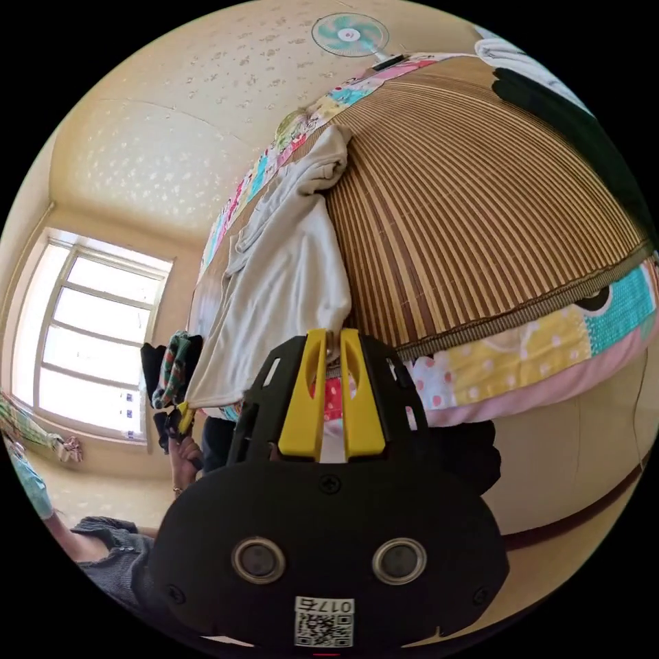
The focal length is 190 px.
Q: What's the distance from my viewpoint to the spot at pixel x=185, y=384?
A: Depth: 0.713 m.
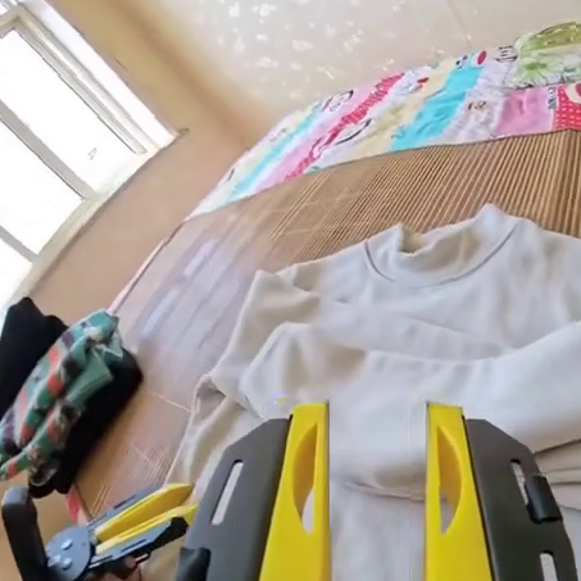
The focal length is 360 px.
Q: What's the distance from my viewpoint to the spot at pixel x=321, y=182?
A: Depth: 0.871 m.
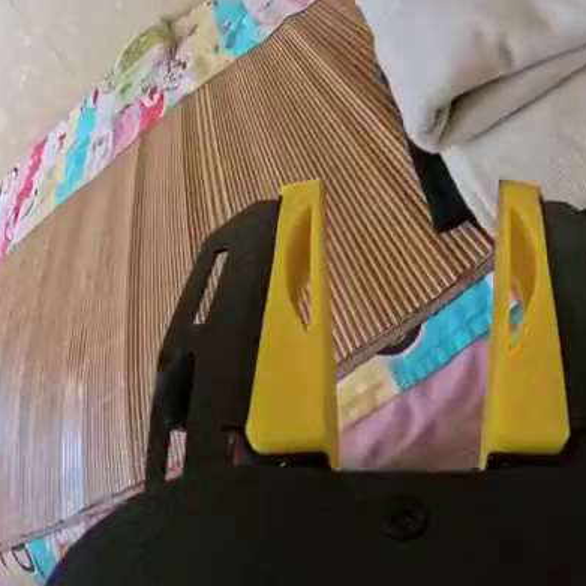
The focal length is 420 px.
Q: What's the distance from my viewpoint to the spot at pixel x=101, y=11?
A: Depth: 1.464 m.
